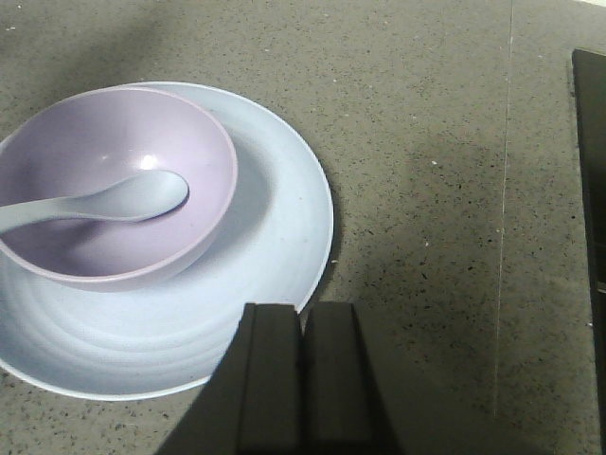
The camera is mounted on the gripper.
**Question:** Give me the direct distance from the spot at (x=294, y=50) to the spot at (x=562, y=299).
1) 293 millimeters 2) 617 millimeters
**Answer:** 1

**Question:** How far away from the viewer does the spot at (x=507, y=158) sit?
1) 373 millimeters 2) 229 millimeters 3) 608 millimeters 4) 991 millimeters
**Answer:** 1

**Question:** What's farther from the viewpoint: the spot at (x=294, y=50) or the spot at (x=562, y=299)?
1) the spot at (x=562, y=299) 2) the spot at (x=294, y=50)
**Answer:** 2

**Question:** Please identify which of the spot at (x=474, y=404) and the spot at (x=364, y=336) is nearest the camera.
1) the spot at (x=474, y=404) 2) the spot at (x=364, y=336)
**Answer:** 2

**Question:** Please determine how far apart the spot at (x=113, y=126) and the spot at (x=183, y=75) are.
1) 53 millimeters 2) 114 millimeters
**Answer:** 2

**Question:** Please estimate how far the spot at (x=364, y=336) lies from the spot at (x=474, y=404).
1) 203 millimeters 2) 126 millimeters
**Answer:** 1

